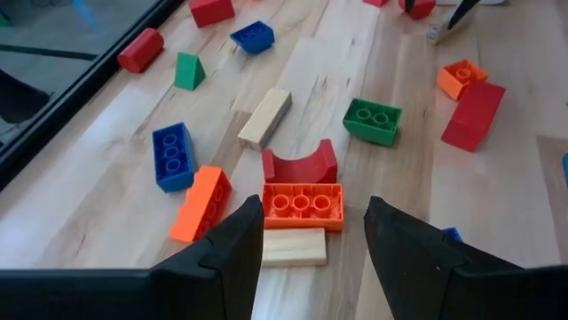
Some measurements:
Is the tan flat block at <293, 246> situated within 0.2 m of the tips of the gripper's fingers, straight-line? -> yes
the spot where the orange studded brick at <302, 204> is: what camera-relative move (left/right, up/down, forward/back) gets the tan flat block at <293, 246> there? Measure in meters. -> 0.007 m to the right, 0.028 m up, 0.018 m forward
